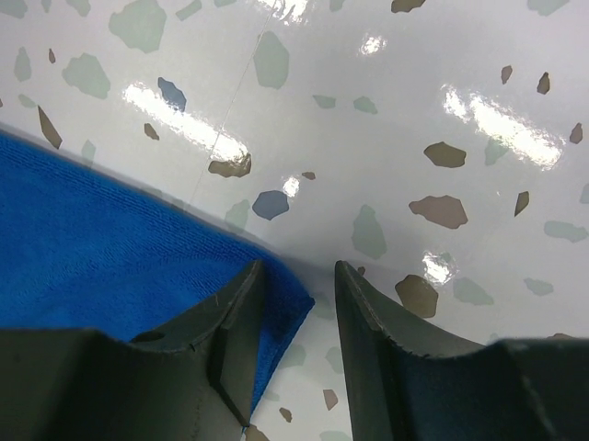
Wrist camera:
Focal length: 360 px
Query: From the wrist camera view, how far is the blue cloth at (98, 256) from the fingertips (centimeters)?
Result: 9.8 cm in a straight line.
